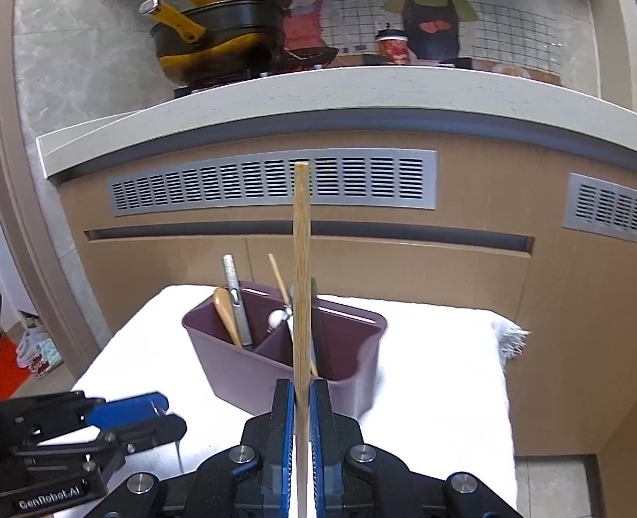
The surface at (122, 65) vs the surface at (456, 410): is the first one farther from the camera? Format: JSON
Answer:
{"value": true}
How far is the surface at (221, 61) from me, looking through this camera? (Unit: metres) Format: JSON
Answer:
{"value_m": 0.580}
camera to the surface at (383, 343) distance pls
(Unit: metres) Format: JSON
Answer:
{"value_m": 0.408}
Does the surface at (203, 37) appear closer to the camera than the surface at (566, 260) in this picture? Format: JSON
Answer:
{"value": false}
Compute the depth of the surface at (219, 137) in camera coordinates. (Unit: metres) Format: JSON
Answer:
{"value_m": 0.458}
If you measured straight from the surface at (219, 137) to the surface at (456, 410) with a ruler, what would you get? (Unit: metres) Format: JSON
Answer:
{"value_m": 0.477}
